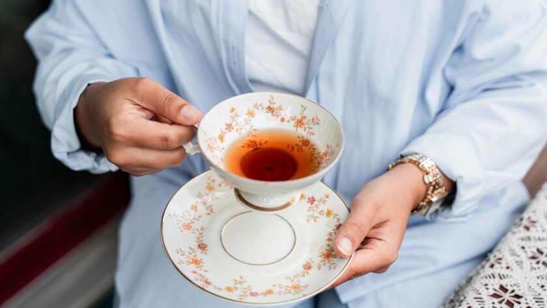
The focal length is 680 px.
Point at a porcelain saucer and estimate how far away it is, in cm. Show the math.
Position in the image: (254, 243)
Edges: (161, 231), (350, 258)
Span in pixels = sqrt((350 - 161)**2 + (258 - 231)**2) = 191 px
Real span ~ 14.0 cm
Distance = focal length * real span / span in pixels = 680 * 14.0 / 191 = 49.8 cm
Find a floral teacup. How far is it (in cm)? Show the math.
Position in the image: (261, 119)
Edges: (184, 145), (343, 144)
Span in pixels = sqrt((343 - 184)**2 + (145 - 144)**2) = 159 px
Real span ~ 11.7 cm
Distance = focal length * real span / span in pixels = 680 * 11.7 / 159 = 50.0 cm
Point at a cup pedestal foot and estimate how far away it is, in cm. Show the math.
Position in the image: (266, 201)
Edges: (236, 198), (297, 202)
Span in pixels = sqrt((297 - 236)**2 + (202 - 198)**2) = 61 px
Real span ~ 4.4 cm
Distance = focal length * real span / span in pixels = 680 * 4.4 / 61 = 49.0 cm
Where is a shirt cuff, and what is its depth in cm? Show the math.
Position in the image: (68, 130)
Edges: (72, 81), (79, 169)
Span in pixels = sqrt((79 - 72)**2 + (169 - 81)**2) = 88 px
Real span ~ 7.4 cm
Distance = focal length * real span / span in pixels = 680 * 7.4 / 88 = 57.2 cm
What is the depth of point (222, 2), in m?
0.545
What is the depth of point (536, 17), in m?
0.532
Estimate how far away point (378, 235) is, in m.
0.506
